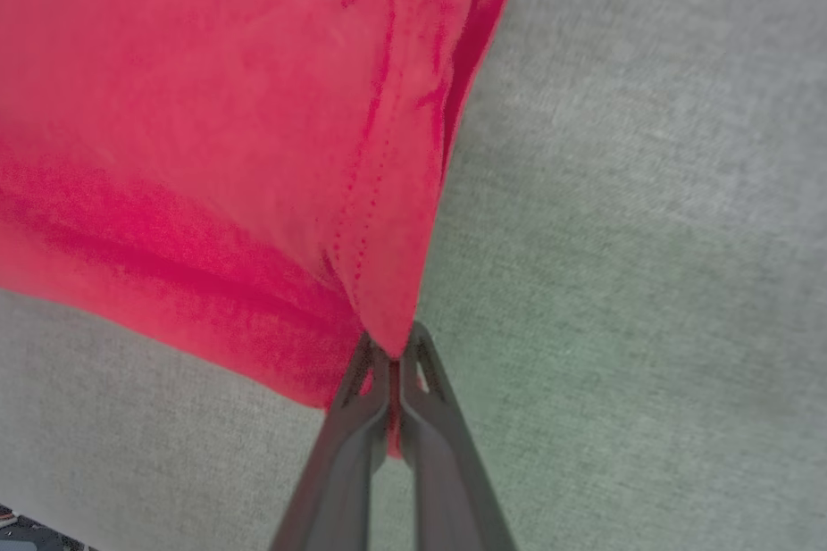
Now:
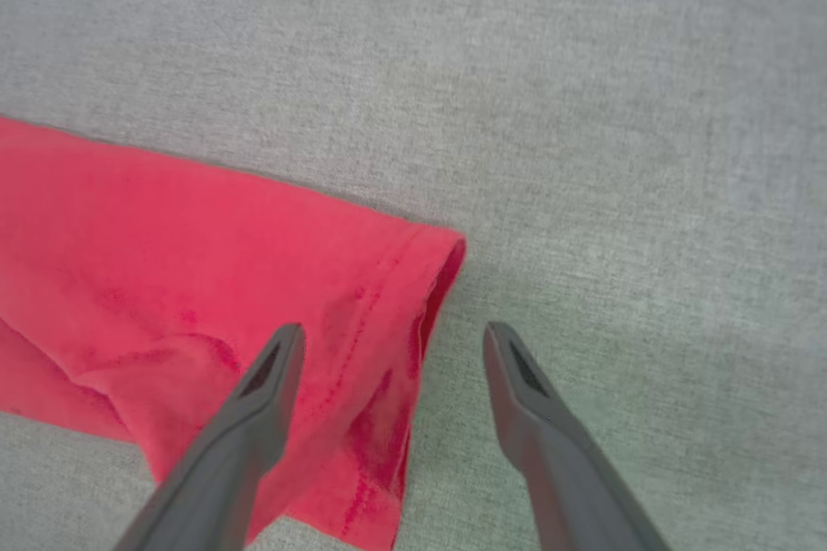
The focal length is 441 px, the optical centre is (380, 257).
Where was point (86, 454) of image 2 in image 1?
[36, 336]
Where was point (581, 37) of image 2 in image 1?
out of view
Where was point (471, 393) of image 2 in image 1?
[498, 284]
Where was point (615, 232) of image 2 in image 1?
[713, 86]
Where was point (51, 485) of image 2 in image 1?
[3, 367]
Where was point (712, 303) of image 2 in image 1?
[814, 188]
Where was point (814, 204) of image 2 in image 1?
out of view
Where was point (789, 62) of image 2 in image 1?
out of view
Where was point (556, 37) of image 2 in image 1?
out of view
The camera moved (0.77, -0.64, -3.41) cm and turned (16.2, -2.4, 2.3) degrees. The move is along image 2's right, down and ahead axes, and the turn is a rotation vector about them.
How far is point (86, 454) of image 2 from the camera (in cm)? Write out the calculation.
Same point in image 1: (36, 336)
Lens distortion: small
Corrected for the turn = (36, 336) rotated by (-16.2, 2.4, -2.3) degrees = (38, 485)
Shift in x = 38 − 86 = -48 px
Pixels from centre = 38 − 380 = -342 px
Depth = (focal length × move right − pixels from centre × move ahead) ÷ shift = (441 × 0.77 − (-342) × (-3.41)) ÷ (-48) = (339.57 − 1166.22) ÷ (-48) = -826.65 ÷ (-48) = 17.2 cm
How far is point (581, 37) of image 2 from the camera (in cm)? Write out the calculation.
Same point in image 1: out of view, so can't triangulate
Estimated depth ≈ 15.8 cm
